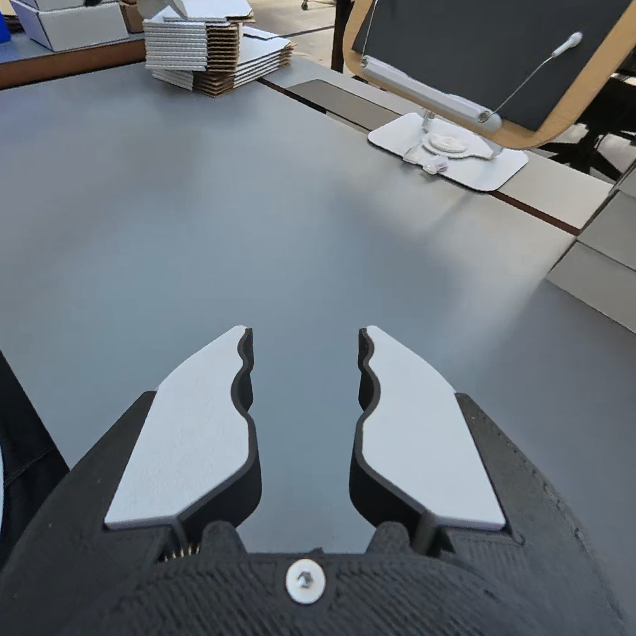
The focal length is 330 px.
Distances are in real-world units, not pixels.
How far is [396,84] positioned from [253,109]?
28.3cm

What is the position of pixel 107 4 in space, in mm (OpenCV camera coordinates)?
(-402, -586, 681)

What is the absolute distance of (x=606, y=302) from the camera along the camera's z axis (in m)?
0.360

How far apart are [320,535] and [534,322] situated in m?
0.296

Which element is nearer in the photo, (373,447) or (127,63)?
(373,447)

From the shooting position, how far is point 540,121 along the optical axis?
38.4cm

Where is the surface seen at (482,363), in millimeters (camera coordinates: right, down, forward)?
(152, 46, 313)

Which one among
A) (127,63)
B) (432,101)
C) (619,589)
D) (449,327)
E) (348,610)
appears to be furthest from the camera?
(127,63)

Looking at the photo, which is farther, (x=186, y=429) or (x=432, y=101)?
(x=432, y=101)

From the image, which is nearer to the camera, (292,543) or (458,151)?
(292,543)

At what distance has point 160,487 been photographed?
6.3 centimetres

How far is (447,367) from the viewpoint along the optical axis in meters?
0.308

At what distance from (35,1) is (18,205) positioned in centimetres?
46.6

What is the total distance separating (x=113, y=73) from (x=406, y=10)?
0.562m

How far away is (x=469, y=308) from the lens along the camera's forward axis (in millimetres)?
359

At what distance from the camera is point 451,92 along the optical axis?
43.3 centimetres

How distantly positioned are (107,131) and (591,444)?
726 mm

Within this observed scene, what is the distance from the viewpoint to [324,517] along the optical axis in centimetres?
21.8

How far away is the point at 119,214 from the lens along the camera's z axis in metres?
0.411

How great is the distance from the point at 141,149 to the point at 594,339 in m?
0.624

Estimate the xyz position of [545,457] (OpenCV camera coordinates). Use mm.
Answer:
(179, 113, 259)

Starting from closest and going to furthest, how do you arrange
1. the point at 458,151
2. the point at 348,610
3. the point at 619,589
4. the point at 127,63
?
the point at 348,610 < the point at 619,589 < the point at 458,151 < the point at 127,63

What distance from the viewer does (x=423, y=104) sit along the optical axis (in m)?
0.458
